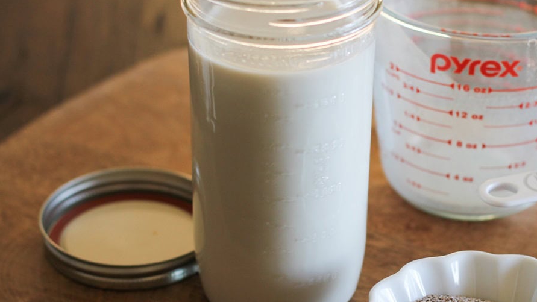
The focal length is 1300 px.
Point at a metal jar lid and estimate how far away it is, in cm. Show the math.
Location: (125, 198)
Endpoints: (40, 228), (191, 216)
Span in the image = sqrt((191 - 40)**2 + (228 - 216)**2) = 151 px
Real span ~ 7.6 cm
Distance = focal length * real span / span in the image = 1300 * 7.6 / 151 = 65.4 cm
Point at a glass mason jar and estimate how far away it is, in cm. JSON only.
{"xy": [280, 115], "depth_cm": 53.4}
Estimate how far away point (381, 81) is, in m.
0.66
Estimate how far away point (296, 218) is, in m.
0.56
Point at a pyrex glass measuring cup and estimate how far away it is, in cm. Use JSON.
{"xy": [493, 64], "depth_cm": 62.3}
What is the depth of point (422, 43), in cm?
63.1
